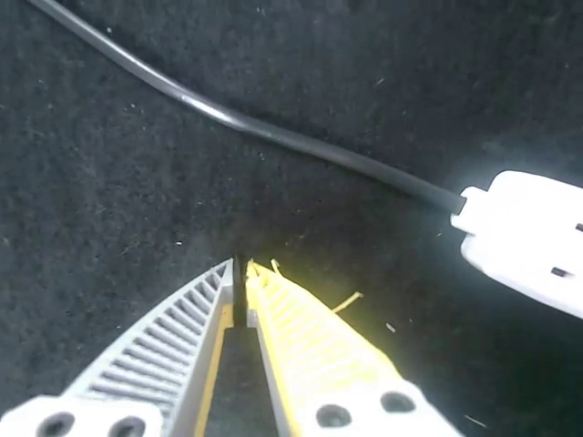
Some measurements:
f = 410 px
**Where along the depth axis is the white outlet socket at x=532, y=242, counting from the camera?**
The depth of the white outlet socket at x=532, y=242 is 0.099m.

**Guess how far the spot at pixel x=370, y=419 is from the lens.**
In camera coordinates, the spot at pixel x=370, y=419 has a depth of 0.068m.

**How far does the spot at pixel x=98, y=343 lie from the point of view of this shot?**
The estimated depth of the spot at pixel x=98, y=343 from the camera is 0.125m.

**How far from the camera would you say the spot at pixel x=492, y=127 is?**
Judging by eye, the spot at pixel x=492, y=127 is 0.113m from the camera.

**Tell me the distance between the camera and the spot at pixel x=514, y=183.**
Measured from the camera, the spot at pixel x=514, y=183 is 0.100m away.

